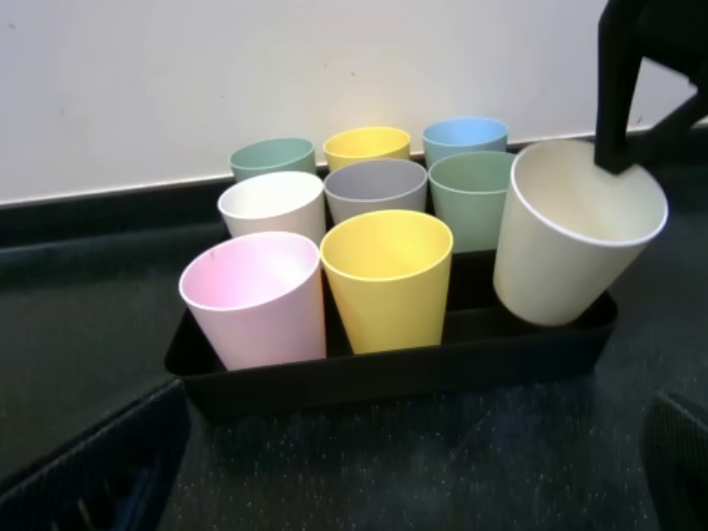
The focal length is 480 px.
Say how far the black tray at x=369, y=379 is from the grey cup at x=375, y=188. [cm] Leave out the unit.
15.8
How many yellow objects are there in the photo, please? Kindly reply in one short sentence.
There are two yellow objects.
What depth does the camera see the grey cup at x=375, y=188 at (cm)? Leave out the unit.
36.3
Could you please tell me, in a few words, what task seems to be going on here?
Arranging cups in a tray
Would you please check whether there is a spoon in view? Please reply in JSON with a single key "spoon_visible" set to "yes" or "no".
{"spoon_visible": "no"}
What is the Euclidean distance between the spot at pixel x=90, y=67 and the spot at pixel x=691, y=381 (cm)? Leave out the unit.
51.8
